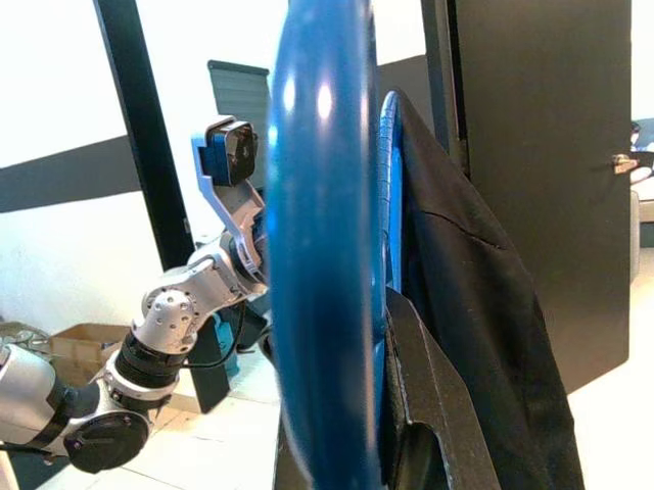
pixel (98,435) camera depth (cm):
36
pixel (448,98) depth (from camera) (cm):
96
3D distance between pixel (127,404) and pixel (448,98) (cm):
88
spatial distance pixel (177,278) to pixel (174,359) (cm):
8
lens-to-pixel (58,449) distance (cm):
35
